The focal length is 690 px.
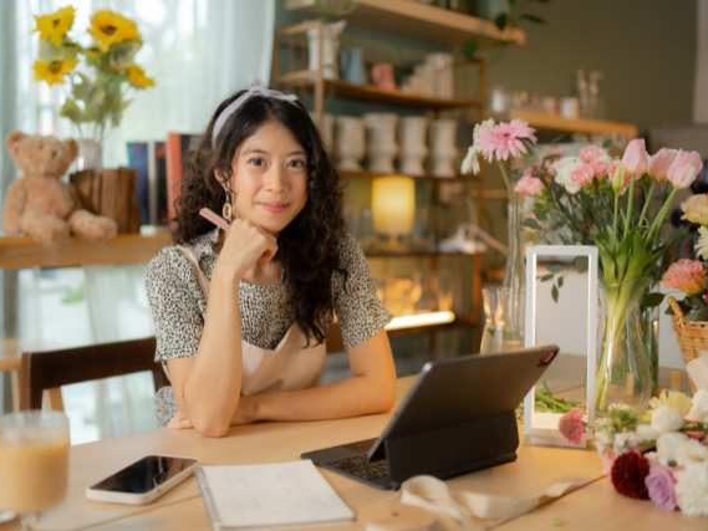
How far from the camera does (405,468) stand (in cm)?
85

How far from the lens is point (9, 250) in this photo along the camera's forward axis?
190 centimetres

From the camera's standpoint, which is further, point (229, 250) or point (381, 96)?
point (381, 96)

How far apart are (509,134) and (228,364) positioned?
0.64 m

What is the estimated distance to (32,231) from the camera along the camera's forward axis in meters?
1.92

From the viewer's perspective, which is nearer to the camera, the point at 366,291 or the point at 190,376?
the point at 190,376

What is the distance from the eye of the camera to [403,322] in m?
3.08

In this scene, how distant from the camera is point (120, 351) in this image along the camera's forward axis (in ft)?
4.44

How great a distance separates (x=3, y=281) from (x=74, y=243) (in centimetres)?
49

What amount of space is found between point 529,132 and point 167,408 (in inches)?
35.1

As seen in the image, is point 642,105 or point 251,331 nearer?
point 251,331

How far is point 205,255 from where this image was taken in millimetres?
1366

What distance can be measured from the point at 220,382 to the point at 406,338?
2.48 metres

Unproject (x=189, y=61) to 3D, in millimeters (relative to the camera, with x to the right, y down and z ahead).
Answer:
(-645, -801, 2705)

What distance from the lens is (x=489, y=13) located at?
11.4 ft

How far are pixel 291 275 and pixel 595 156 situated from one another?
2.05 ft

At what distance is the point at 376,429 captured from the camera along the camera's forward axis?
1158mm

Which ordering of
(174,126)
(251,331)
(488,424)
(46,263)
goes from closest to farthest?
(488,424) → (251,331) → (46,263) → (174,126)

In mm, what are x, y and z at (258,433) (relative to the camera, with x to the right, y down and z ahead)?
(-156, 273, 1120)

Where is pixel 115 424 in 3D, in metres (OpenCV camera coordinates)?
(-0.89, 0.59, 2.55)

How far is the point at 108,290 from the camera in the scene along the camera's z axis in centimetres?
255

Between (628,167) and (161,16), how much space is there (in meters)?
2.06

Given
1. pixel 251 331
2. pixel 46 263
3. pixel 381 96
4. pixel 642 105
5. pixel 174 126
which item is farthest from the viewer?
pixel 642 105
